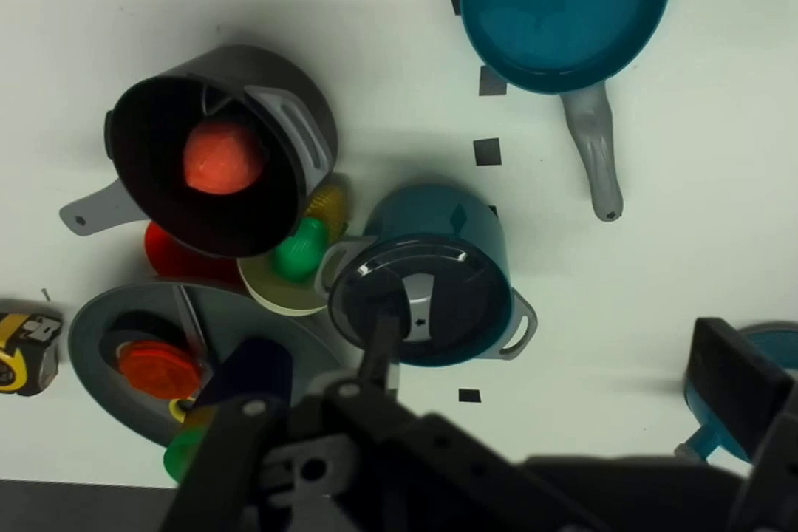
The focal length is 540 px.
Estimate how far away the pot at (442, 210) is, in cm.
35.0
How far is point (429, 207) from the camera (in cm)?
35.3
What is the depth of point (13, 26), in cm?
34.7
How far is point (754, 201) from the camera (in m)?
0.385
